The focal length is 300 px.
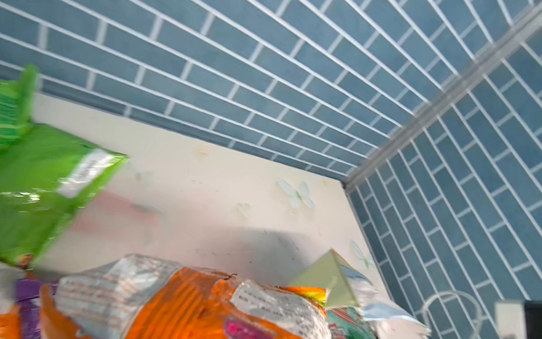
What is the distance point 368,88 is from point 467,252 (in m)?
0.423

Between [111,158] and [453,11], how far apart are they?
2.143ft

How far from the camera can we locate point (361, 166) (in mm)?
919

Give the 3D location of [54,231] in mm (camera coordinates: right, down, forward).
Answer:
(-229, 63, 330)

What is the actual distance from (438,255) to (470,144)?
25.9 centimetres

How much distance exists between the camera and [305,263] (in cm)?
60.9

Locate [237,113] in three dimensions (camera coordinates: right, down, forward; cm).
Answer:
(-6.9, -10.3, 66.2)

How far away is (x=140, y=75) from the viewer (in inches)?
21.28

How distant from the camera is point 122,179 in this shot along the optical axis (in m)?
0.474

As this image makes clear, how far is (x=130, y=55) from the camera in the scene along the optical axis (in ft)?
1.682

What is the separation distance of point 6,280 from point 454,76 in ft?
2.923

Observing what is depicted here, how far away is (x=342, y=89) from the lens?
693 millimetres

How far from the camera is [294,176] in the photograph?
78.0cm

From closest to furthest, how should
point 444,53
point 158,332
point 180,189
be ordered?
point 158,332, point 180,189, point 444,53

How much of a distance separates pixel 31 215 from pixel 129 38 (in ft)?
0.925

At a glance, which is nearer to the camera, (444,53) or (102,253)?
(102,253)

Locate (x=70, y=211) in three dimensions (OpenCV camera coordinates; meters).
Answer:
(-0.218, 0.045, 0.343)

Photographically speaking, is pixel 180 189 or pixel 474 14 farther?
pixel 474 14

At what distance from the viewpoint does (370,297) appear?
0.289 metres

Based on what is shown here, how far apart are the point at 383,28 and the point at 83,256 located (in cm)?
61.0

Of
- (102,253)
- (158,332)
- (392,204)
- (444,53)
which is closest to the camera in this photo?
(158,332)

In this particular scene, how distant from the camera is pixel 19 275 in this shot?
0.295 meters

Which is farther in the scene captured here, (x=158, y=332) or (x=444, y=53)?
(x=444, y=53)
